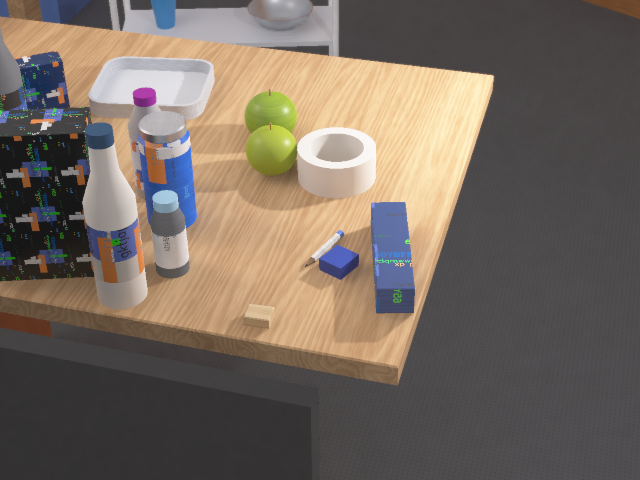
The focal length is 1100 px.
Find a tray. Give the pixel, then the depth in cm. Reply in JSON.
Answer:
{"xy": [162, 74], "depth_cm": 179.8}

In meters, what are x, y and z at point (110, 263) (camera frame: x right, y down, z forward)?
(-0.243, 0.027, 1.280)

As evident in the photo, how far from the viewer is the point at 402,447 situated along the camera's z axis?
2.19m

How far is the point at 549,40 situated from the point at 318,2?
827 millimetres

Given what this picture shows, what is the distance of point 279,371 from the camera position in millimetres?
2374

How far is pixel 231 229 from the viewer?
1451 millimetres

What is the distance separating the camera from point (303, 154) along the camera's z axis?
4.952 feet

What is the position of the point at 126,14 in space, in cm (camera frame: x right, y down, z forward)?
(-55.1, -64.2, 314.6)

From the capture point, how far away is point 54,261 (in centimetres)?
135.3

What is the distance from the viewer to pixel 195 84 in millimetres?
1770

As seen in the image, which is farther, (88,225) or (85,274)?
(85,274)

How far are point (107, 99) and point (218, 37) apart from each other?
1.31 m

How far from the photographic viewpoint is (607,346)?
242.9 centimetres

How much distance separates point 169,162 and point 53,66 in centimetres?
37.2

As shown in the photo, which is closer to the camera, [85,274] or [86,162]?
[86,162]

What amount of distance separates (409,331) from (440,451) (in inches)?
37.81

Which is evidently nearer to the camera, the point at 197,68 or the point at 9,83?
the point at 9,83

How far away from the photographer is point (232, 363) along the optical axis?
7.861ft
